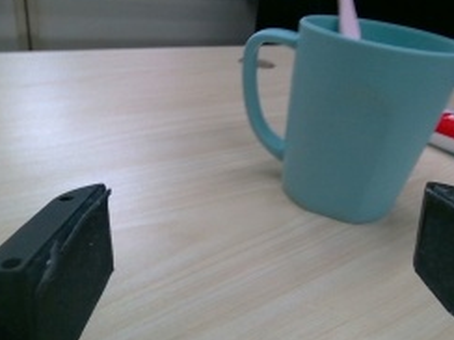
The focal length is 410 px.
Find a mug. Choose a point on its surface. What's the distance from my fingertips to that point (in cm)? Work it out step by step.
Where the fingertips would meet: at (259, 207), depth ≈ 11.4 cm
Mug: at (358, 116), depth ≈ 19.8 cm
Ahead = object depth - fingertip depth = 19.8 - 11.4 = 8.4 cm
Right of the fingertips ≈ 5.6 cm
Down from the fingertips ≈ -3.9 cm
Straight-line distance = √(ahead² + right² + down²) = √(8.4² + 5.6² + (-3.9)²) = 10.8 cm
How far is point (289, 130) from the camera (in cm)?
23.7
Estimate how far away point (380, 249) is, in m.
0.217
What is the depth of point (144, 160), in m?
0.267
